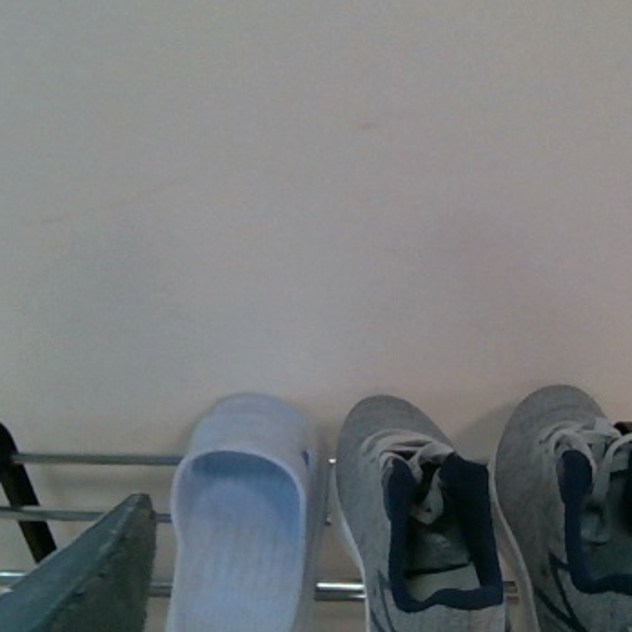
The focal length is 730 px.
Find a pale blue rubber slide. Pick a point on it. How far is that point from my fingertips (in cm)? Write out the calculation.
Where the fingertips would meet: pixel (446, 519), depth: about 10.0 cm
Pale blue rubber slide: pixel (249, 480), depth: about 47.6 cm
Forward = object depth - fingertip depth = 47.6 - 10.0 = 37.6 cm
Right of the fingertips: about -10.0 cm
Down from the fingertips: about 5.9 cm
Distance = sqrt(forward^2 + right^2 + down^2) = sqrt(37.6^2 + (-10.0)^2 + 5.9^2) = 39.4 cm
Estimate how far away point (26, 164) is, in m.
0.446
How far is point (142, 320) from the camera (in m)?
0.502
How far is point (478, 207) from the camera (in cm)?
45.8
